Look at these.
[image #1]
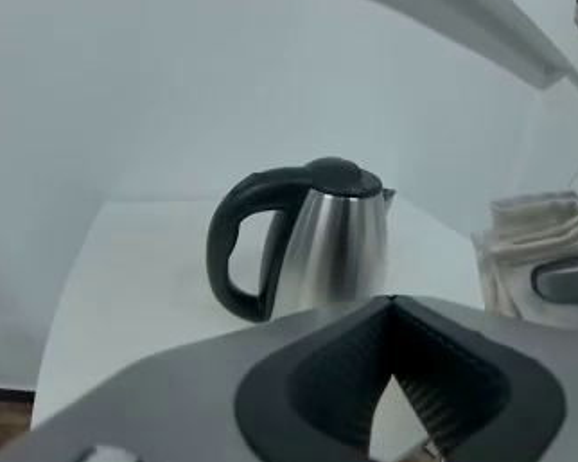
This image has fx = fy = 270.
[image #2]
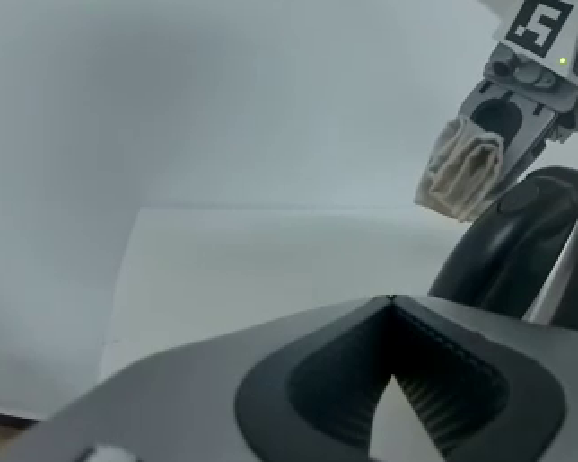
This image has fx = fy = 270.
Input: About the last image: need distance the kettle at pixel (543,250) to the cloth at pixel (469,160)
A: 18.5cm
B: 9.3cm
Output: B
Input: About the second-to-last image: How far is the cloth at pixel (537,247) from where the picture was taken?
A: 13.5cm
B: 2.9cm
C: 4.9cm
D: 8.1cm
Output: A
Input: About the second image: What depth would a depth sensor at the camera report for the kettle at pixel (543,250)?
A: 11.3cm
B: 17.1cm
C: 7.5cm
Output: A
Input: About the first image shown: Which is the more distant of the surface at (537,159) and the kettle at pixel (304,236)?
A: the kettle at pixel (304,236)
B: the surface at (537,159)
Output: B
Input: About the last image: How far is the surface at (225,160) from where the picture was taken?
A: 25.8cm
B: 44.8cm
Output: B
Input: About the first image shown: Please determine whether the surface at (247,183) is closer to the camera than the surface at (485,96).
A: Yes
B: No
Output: A
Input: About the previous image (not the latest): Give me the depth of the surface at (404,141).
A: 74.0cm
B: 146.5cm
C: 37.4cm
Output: A
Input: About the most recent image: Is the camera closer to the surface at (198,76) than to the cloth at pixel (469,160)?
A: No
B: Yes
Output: A
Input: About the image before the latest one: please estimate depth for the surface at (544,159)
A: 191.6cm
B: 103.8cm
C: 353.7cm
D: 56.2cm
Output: B
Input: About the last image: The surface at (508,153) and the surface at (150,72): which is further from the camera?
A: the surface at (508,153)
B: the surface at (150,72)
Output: B
